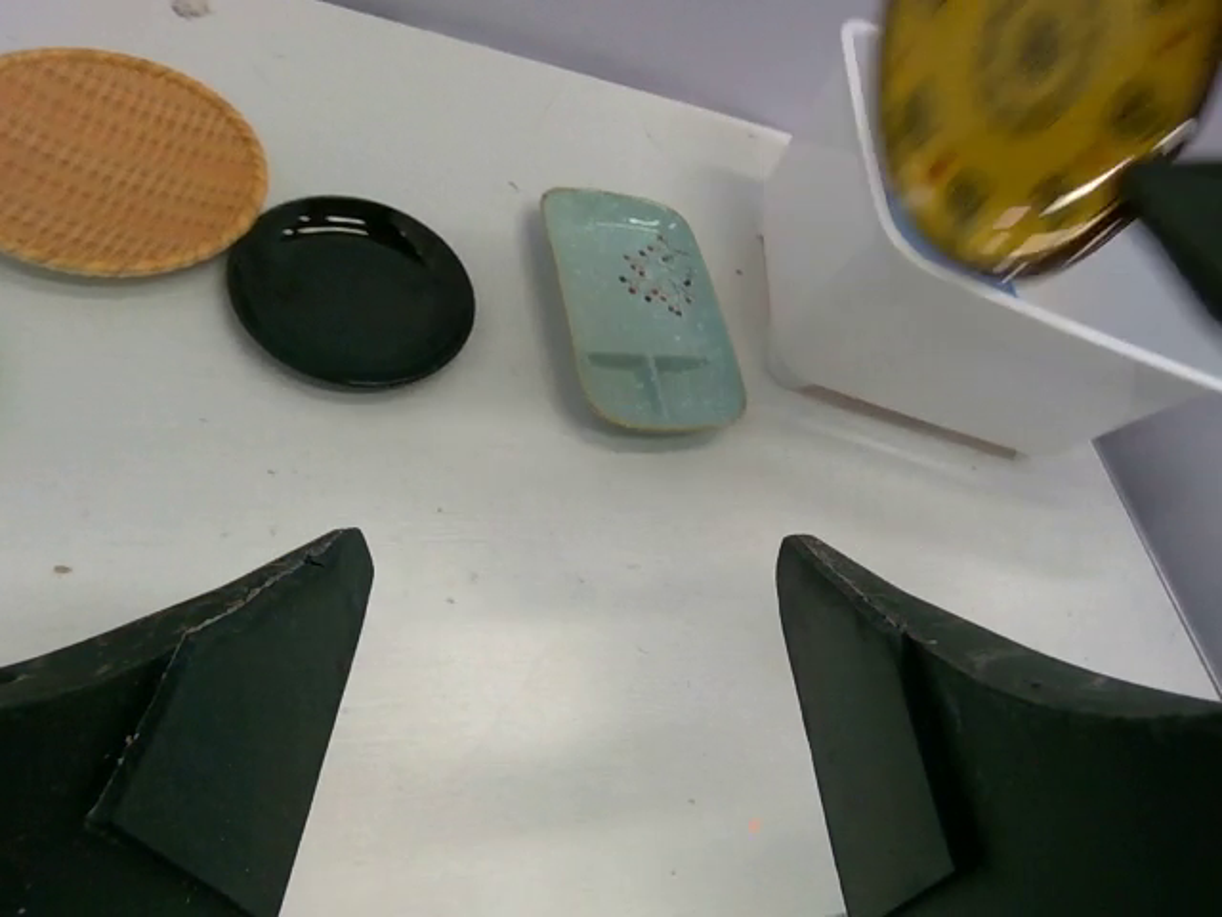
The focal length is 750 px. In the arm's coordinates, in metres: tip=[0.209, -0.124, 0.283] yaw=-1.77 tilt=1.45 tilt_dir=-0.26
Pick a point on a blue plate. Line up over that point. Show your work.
Blue plate: pixel (646, 325)
Going straight down, the gripper lands at: (359, 768)
Error right in the image ≈ 0.153 m
Error up in the image ≈ 0.322 m
Image right, in the arm's axes = (cos(yaw), sin(yaw)) = (cos(-1.77), sin(-1.77)) = (-0.198, -0.980)
Image up, in the arm's axes = (-sin(yaw), cos(yaw)) = (0.980, -0.198)
Move = error right × image right + error up × image up = 0.153 × (-0.198, -0.980) + 0.322 × (0.980, -0.198) = (0.285, -0.214) m
New position = tip + move = (0.209, -0.124) + (0.285, -0.214) = (0.494, -0.338) m
Distance to move = √(0.285² + (-0.214)²) = 0.356 m
Lined up before the move (within 0.02 m)? 0.356 ≥ 0.02, so no
